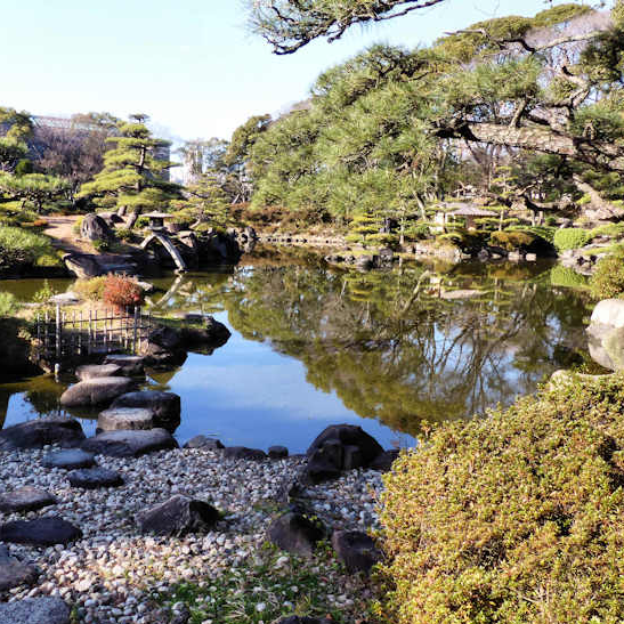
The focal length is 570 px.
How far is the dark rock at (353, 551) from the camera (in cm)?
362.5
